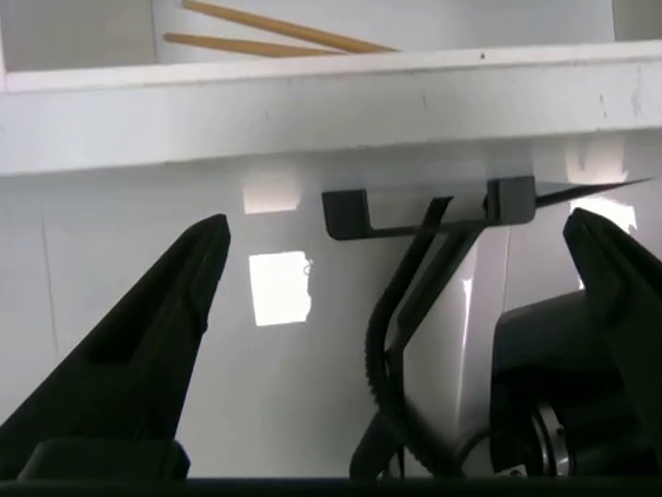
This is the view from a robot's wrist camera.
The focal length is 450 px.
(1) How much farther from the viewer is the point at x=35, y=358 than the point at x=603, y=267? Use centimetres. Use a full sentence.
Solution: From the viewpoint, the point at x=35, y=358 is farther than the point at x=603, y=267 by approximately 52.1 cm.
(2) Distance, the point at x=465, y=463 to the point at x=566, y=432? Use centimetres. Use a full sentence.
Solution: The direct distance between the point at x=465, y=463 and the point at x=566, y=432 works out to 11.8 cm.
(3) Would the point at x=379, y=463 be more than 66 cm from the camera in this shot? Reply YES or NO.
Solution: NO
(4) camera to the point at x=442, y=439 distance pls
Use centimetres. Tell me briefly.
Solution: The point at x=442, y=439 sits 35.0 cm from the camera.
